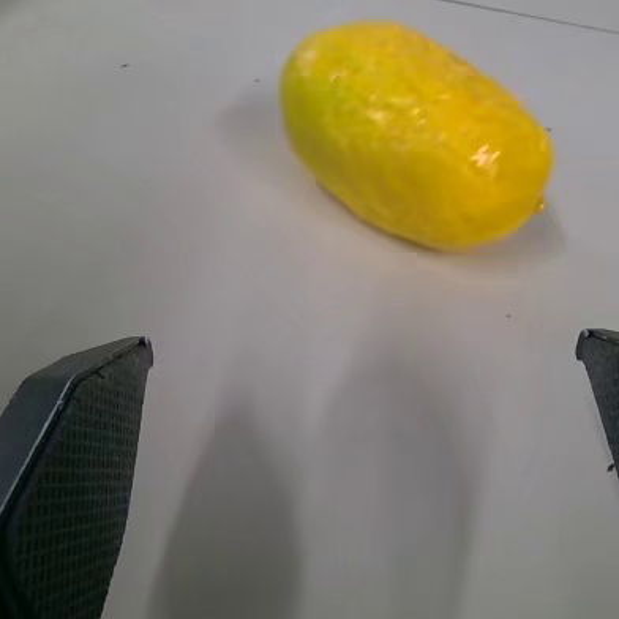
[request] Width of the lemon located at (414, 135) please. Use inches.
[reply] 2 in.
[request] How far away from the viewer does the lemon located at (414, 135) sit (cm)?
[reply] 15 cm.
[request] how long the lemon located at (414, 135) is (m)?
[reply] 0.08 m.
